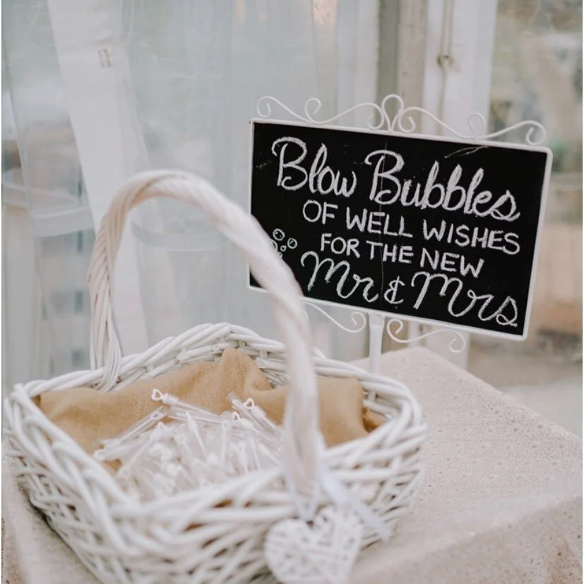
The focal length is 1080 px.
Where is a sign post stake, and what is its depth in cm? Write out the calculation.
Pixel: (376, 339)
Edge pixels: (374, 372), (376, 312)
Size in pixels = sqrt((376 - 374)**2 + (372 - 312)**2) = 60 px
Real size ~ 5.7 cm
Distance = focal length * real size / size in pixels = 1080 * 5.7 / 60 = 102.6 cm
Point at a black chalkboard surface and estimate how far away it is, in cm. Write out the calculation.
Pixel: (402, 220)
Edge pixels: (252, 180), (534, 256)
Size in pixels = sqrt((534 - 252)**2 + (256 - 180)**2) = 292 px
Real size ~ 26.2 cm
Distance = focal length * real size / size in pixels = 1080 * 26.2 / 292 = 96.9 cm
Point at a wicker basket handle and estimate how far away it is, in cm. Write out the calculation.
Pixel: (260, 269)
Edge pixels: (121, 187), (319, 444)
Size in pixels = sqrt((319 - 121)**2 + (444 - 187)**2) = 324 px
Real size ~ 22.5 cm
Distance = focal length * real size / size in pixels = 1080 * 22.5 / 324 = 75.0 cm
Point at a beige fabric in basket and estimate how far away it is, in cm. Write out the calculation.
Pixel: (204, 394)
Edge pixels: (37, 402), (362, 397)
Size in pixels = sqrt((362 - 37)**2 + (402 - 397)**2) = 325 px
Real size ~ 26.6 cm
Distance = focal length * real size / size in pixels = 1080 * 26.6 / 325 = 88.4 cm
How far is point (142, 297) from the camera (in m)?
1.25
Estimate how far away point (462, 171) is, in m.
0.94
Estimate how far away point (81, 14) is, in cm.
111.8
